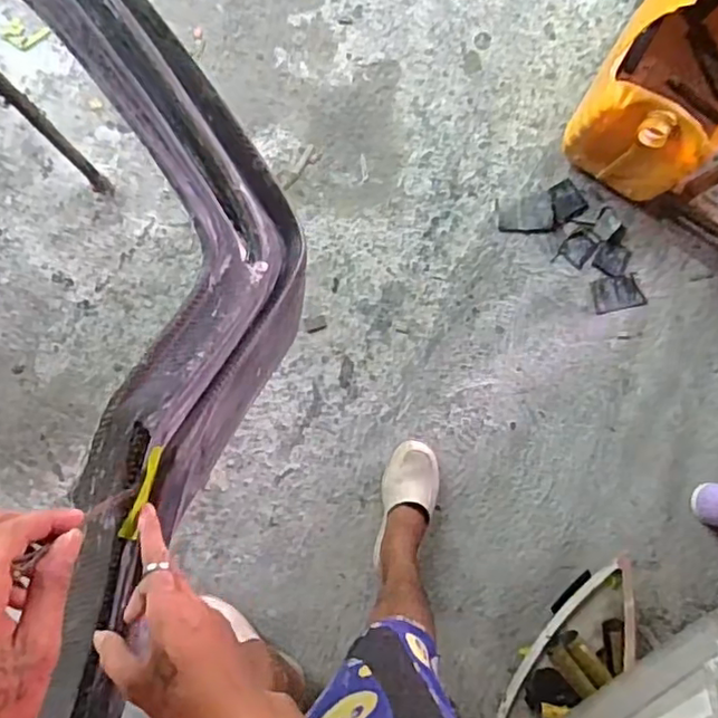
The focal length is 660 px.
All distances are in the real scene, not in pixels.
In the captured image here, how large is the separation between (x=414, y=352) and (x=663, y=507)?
595mm

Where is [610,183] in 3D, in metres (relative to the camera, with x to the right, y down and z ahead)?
(0.528, -0.366, 1.427)

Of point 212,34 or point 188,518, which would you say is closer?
point 188,518

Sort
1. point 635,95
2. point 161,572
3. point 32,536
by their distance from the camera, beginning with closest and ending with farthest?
point 32,536, point 161,572, point 635,95

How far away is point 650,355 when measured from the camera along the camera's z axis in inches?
55.26

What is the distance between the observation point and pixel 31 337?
1.259 meters

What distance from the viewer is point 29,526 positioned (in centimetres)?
35.5

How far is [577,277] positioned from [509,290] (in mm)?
156

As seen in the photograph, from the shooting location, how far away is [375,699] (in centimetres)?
64.8

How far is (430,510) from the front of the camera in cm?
126.0

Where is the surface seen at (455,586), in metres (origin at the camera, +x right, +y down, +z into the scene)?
(0.187, 0.448, 1.288)

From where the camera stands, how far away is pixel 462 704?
1247 mm

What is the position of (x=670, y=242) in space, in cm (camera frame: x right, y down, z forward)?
(67.0, -24.6, 145.9)

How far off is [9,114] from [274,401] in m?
0.767

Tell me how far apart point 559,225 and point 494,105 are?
0.976 ft

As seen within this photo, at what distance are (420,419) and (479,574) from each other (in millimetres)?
326

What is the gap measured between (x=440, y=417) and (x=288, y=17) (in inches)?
35.33

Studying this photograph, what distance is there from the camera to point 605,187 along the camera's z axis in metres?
1.447

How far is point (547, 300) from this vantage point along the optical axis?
4.582 ft

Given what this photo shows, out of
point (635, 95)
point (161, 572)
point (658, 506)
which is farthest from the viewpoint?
point (658, 506)

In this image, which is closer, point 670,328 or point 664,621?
point 664,621

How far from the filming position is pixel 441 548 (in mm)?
1296

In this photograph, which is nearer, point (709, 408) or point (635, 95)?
point (635, 95)
